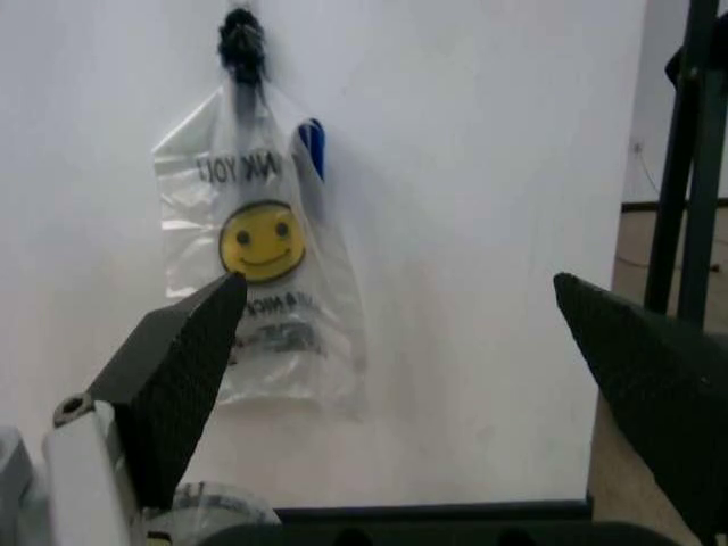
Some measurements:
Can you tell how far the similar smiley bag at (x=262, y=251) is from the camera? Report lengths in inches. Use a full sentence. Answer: Measured from the camera, the similar smiley bag at (x=262, y=251) is 20 inches away.
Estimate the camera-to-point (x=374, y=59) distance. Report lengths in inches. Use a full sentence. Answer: Relative to the camera, point (x=374, y=59) sits at a depth of 19 inches.
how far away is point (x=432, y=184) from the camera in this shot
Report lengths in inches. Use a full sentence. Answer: Point (x=432, y=184) lies at roughly 20 inches from the camera.
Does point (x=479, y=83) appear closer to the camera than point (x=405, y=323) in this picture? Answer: Yes
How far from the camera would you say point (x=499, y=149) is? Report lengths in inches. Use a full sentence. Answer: Looking through the camera, point (x=499, y=149) is about 20 inches away.
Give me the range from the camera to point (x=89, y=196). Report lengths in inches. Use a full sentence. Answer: Point (x=89, y=196) sits 21 inches from the camera.
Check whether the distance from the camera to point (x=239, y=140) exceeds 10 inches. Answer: Yes
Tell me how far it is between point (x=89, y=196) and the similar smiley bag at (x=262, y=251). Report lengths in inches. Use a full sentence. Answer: The similar smiley bag at (x=262, y=251) lies at a distance from point (x=89, y=196) of about 10 inches.
